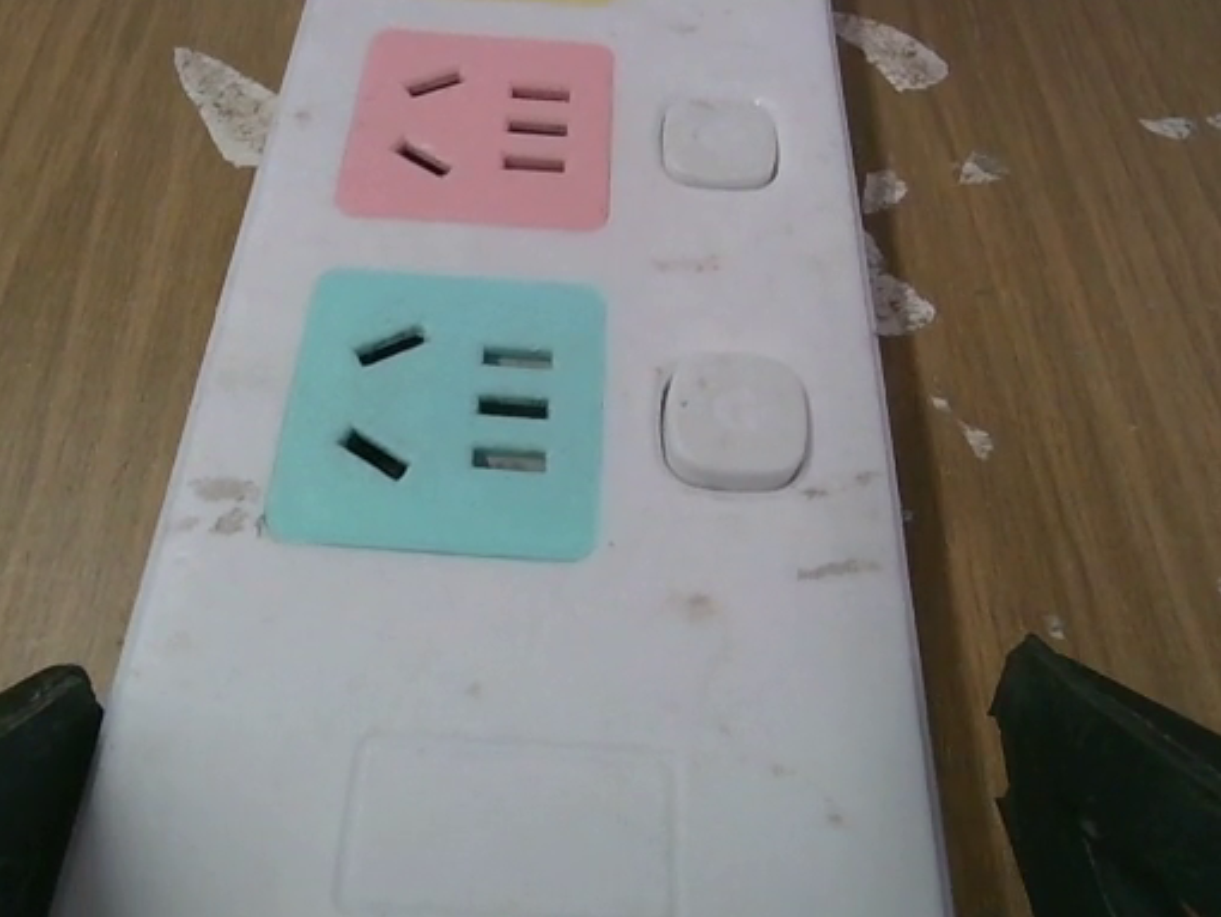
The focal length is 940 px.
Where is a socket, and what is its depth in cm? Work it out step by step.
Position in the image: (441, 432)
Edges: (288, 404), (601, 425)
Apparent span = sqrt((601 - 288)^2 + (425 - 404)^2) = 314 px
Physical span: about 3.4 cm
Distance from the camera = focal length * physical span / apparent span = 940 * 3.4 / 314 = 10.2 cm
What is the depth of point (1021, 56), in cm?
17.5
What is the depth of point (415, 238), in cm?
11.4
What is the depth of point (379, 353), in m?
0.106
